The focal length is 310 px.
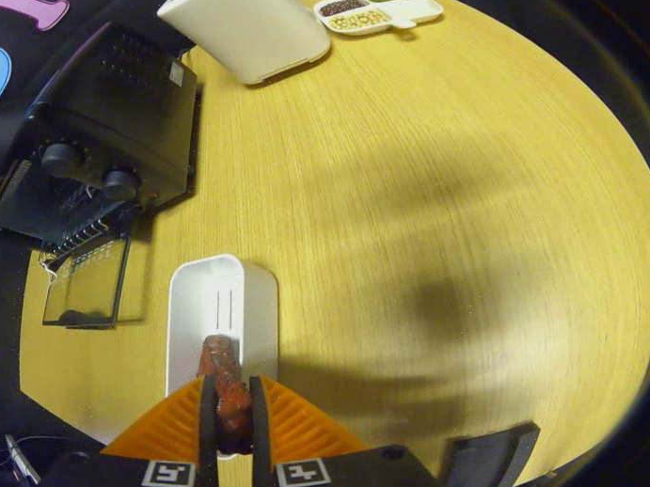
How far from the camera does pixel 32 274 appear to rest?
539mm

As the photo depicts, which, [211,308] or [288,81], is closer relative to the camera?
[211,308]

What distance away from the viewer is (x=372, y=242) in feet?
0.71

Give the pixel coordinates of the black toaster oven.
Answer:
[117, 133]

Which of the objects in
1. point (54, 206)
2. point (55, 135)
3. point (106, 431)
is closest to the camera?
point (55, 135)

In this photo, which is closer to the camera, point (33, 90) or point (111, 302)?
point (111, 302)

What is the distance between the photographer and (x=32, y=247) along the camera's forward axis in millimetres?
325

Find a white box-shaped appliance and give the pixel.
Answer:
[245,18]

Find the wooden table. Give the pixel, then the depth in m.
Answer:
(446, 189), 0.203 m

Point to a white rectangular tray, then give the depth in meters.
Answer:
(250,302), 0.189 meters

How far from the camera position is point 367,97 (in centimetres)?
25.4

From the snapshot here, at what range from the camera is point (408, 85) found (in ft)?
0.78

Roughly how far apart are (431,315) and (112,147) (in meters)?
0.29

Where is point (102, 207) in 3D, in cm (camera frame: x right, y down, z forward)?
(-31.3, -6.6, 35.5)

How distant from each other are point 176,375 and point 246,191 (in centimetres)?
19.5

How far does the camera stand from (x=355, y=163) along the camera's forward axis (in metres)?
0.24

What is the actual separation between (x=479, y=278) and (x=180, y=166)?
0.29 meters

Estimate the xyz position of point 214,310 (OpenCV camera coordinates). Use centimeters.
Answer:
(-8.5, 6.1, 22.5)

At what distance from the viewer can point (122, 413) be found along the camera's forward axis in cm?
25.9

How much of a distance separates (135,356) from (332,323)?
0.24 m

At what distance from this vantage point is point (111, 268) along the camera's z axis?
0.34m
